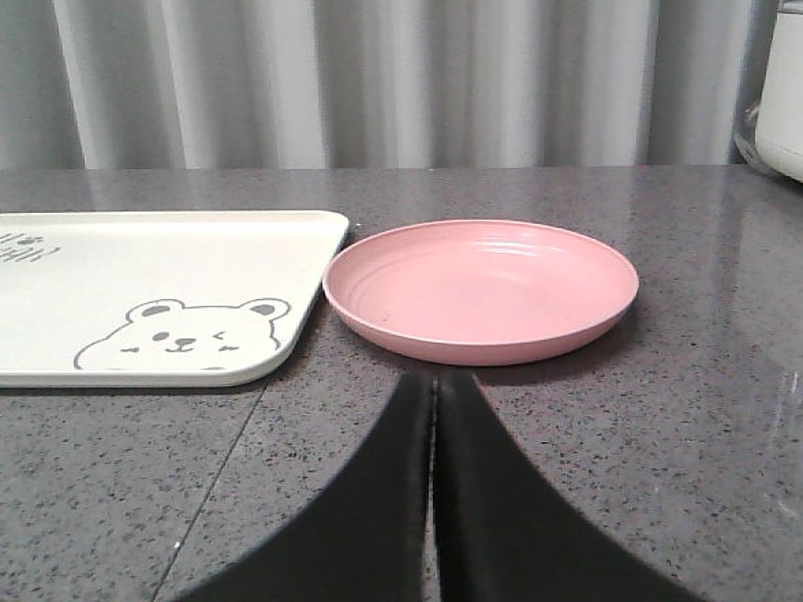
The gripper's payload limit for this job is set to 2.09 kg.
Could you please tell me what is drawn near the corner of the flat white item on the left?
A simple line drawing of a winking bear's face is printed there.
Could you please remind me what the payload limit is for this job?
The payload limit for this job is 2.09 kg.
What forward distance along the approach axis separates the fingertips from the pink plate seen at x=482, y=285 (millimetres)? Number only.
315
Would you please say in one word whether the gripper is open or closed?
Closed
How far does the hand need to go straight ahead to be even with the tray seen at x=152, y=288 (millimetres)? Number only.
329
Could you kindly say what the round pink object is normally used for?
It is a plate, normally used for holding or serving food.
